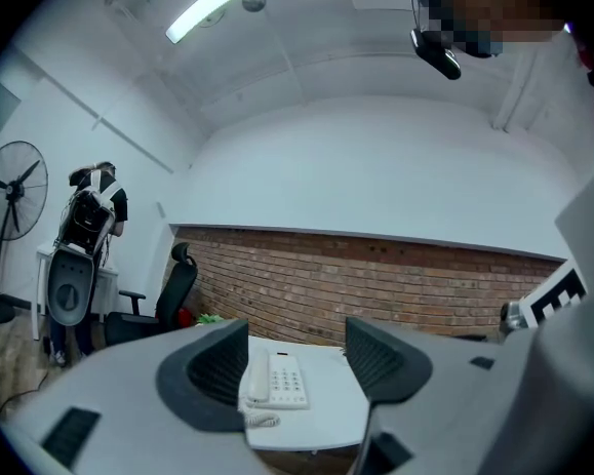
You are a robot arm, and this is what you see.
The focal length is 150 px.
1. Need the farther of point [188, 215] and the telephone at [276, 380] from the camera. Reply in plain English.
Point [188, 215], it's more distant.
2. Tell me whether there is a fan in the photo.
Yes, there is a fan at the left edge.
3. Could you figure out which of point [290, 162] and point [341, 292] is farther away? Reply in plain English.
point [290, 162]
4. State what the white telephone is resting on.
The telephone is on a white table.
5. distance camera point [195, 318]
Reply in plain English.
Somewhere near 120.3 centimetres.
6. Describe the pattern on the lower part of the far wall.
Reddish-brown brickwork
